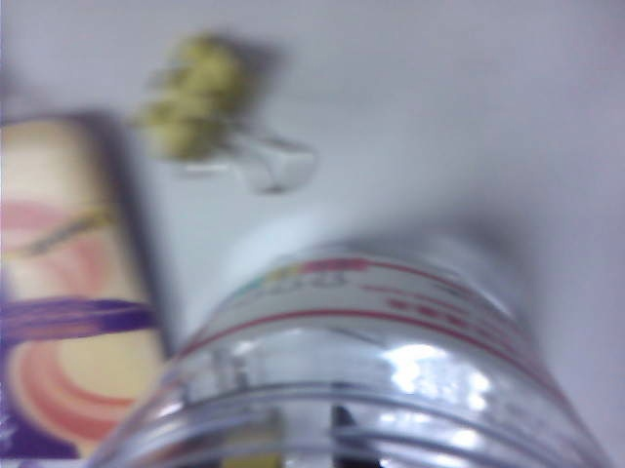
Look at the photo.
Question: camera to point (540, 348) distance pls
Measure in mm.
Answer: 114mm

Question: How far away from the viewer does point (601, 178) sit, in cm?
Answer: 10.2cm

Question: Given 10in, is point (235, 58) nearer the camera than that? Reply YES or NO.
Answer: YES

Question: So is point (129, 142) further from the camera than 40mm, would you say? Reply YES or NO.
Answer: YES

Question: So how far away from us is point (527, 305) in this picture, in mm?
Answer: 112mm

